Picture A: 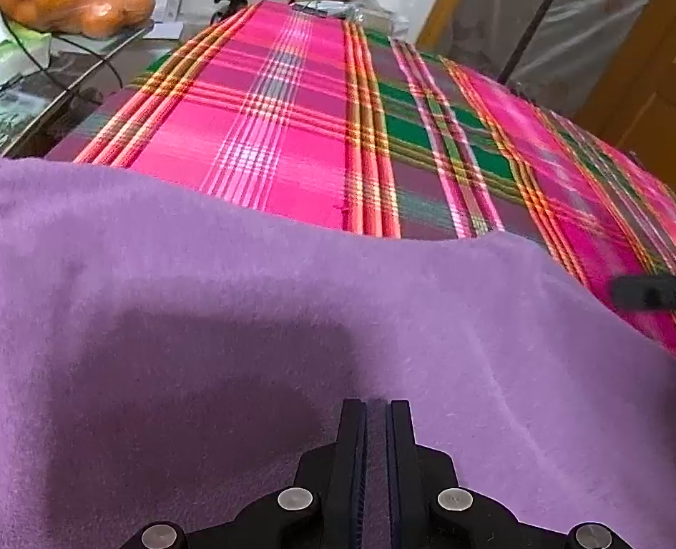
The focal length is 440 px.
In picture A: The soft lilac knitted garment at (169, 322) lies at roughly 5.4 in from the camera.
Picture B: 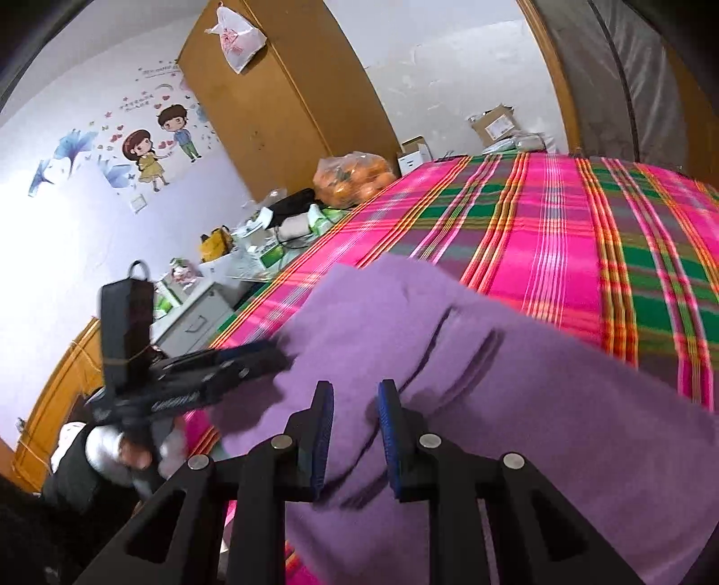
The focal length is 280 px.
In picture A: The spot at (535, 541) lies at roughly 2.5 in from the camera.
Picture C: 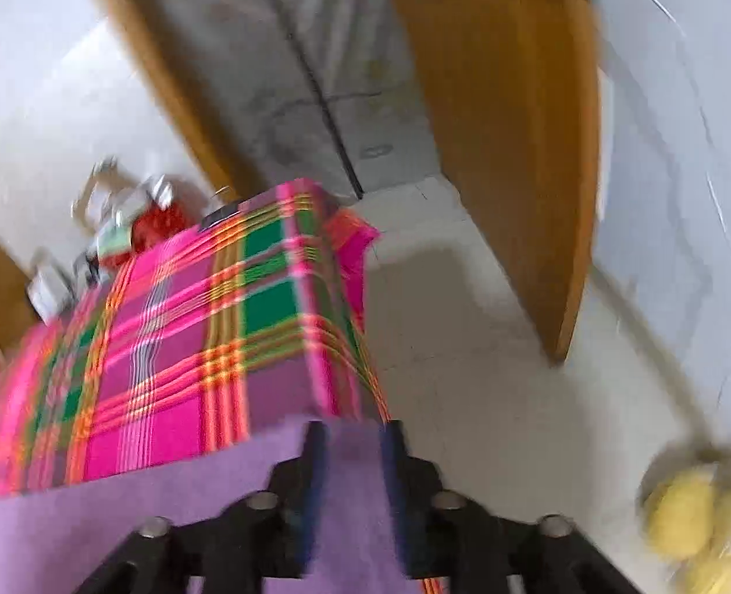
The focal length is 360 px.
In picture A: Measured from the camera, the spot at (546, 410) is 6.4 in away.
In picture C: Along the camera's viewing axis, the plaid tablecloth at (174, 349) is 7.8 in out.
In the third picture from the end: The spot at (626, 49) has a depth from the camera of 54.2 in.
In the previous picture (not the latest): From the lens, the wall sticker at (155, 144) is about 44.3 in away.
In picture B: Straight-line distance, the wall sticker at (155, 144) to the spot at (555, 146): 88.1 in.
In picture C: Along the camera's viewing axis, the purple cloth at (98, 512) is 5.1 in out.
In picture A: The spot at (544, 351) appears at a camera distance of 7.1 in.
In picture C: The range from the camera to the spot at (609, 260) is 33.3 in.
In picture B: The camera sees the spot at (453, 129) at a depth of 48.3 in.
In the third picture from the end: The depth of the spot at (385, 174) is 10.6 in.
